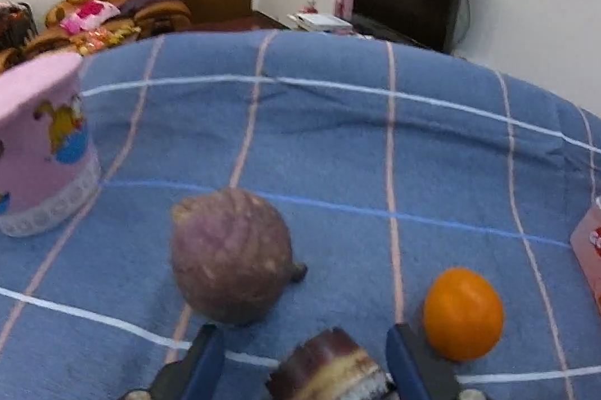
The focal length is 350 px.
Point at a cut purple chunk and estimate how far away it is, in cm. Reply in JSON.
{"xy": [330, 390], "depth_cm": 9.2}
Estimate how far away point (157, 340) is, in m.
0.127
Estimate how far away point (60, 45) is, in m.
1.937
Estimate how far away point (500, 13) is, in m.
0.998
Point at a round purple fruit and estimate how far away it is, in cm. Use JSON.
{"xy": [230, 273], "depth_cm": 10.7}
